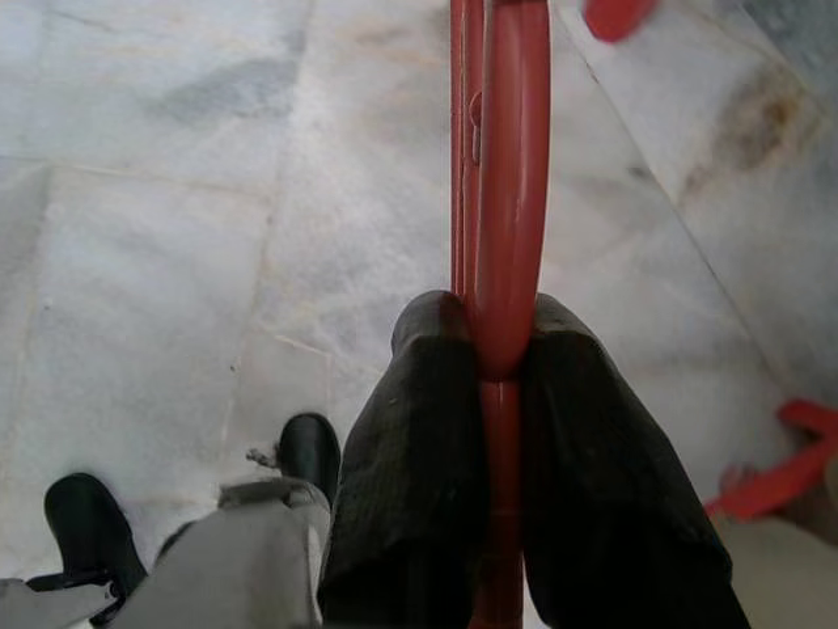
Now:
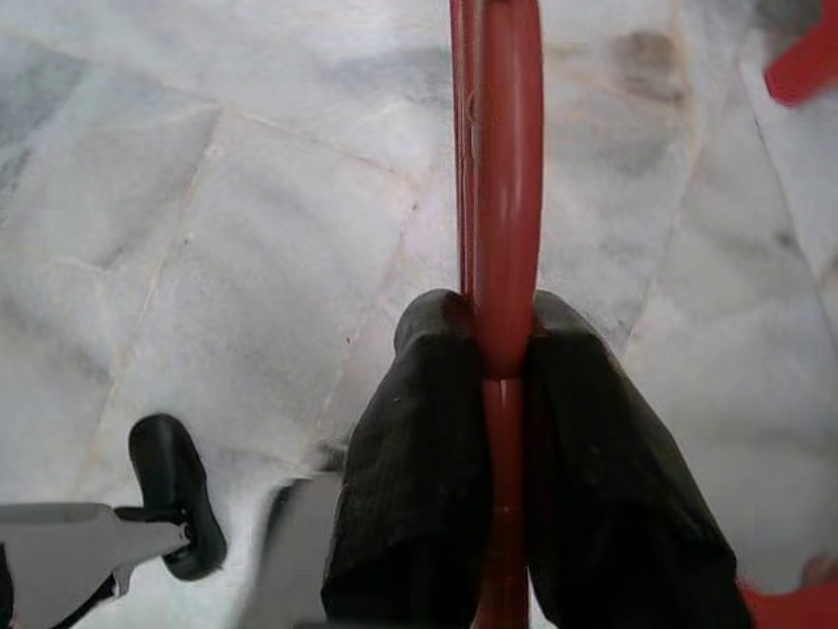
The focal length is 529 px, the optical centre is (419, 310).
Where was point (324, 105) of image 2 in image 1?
[156, 140]
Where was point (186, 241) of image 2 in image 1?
[46, 307]
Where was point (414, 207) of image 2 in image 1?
[268, 221]
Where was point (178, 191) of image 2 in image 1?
[26, 259]
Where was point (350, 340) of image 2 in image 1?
[234, 367]
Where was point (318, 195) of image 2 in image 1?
[170, 232]
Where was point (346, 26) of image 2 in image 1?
[161, 56]
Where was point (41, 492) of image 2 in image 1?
out of view
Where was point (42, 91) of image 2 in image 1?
out of view
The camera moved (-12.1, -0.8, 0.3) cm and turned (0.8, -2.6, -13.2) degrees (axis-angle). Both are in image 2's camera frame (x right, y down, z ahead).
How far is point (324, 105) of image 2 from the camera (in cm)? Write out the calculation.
In image 1: (156, 140)
Lens distortion: small
Without the rotation = (156, 140) rotated by (-0.8, 2.6, 13.2) degrees = (230, 100)
Parallax in x = 230 - 324 = -94 px
Pixels from centre = 230 - 419 = -189 px
Depth = (focal length * move right - pixels from centre * move ahead) / parallax = (529 * (-12.1) - (-189) * 0.3) / (-94) = (-6400.9 - (-56.7)) / (-94) = -6344.2 / (-94) = 67.5 cm
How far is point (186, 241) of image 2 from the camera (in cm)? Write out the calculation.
In image 1: (46, 307)
Lens distortion: small
Without the rotation = (46, 307) rotated by (-0.8, 2.6, 13.2) degrees = (90, 235)
Parallax in x = 90 - 186 = -96 px
Pixels from centre = 90 - 419 = -329 px
Depth = (focal length * move right - pixels from centre * move ahead) / parallax = (529 * (-12.1) - (-329) * 0.3) / (-96) = (-6400.9 - (-98.7)) / (-96) = -6302.2 / (-96) = 65.6 cm
